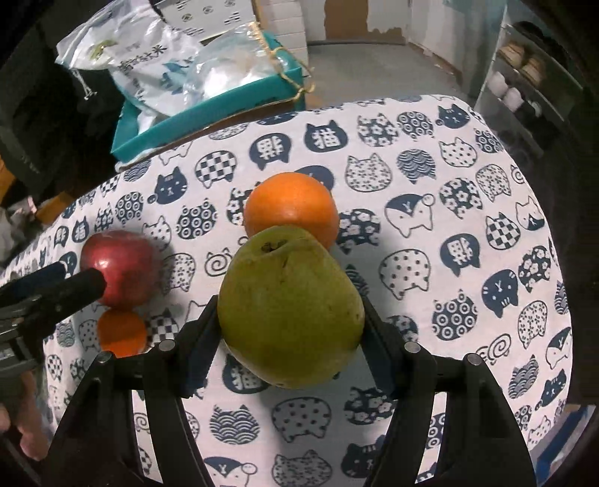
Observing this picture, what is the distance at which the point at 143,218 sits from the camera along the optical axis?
0.201 metres

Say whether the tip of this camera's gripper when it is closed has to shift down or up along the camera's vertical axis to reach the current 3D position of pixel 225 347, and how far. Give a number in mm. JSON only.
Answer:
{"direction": "down", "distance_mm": 43}

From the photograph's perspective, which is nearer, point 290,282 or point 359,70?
point 290,282

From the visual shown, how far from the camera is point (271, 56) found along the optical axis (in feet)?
0.848

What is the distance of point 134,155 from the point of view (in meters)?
0.314

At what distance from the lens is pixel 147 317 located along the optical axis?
0.562 feet

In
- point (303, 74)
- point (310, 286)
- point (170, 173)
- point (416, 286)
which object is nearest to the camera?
point (310, 286)

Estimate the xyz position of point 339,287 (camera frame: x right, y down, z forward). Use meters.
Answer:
(0.018, 0.016, 0.082)

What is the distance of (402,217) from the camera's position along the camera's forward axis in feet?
0.560

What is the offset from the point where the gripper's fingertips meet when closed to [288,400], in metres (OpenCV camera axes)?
(-0.002, 0.075, 0.007)

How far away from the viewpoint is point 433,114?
0.183 metres

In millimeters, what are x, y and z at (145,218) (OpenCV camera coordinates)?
(-145, -24, 201)

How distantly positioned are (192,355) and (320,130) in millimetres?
196

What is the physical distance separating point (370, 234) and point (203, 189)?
152 mm

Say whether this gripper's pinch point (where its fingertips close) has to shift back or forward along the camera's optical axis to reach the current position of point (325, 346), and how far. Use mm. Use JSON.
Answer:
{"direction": "back", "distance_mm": 53}

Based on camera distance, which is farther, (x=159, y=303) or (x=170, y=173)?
(x=170, y=173)

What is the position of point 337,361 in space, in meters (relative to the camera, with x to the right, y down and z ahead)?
(0.019, 0.047, 0.082)

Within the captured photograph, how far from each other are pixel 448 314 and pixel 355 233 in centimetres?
9.8

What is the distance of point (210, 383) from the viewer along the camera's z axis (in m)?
0.147

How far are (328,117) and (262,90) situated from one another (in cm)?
17.7

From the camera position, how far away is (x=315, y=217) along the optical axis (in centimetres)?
12.7

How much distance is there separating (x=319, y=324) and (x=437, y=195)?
6.51 inches

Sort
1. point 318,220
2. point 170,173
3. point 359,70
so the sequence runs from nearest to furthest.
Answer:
point 318,220, point 170,173, point 359,70

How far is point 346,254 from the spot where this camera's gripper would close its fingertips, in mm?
65

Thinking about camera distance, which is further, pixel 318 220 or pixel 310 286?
pixel 318 220

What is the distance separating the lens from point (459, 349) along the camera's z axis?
122 mm

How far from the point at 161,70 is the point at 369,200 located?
1.352 feet
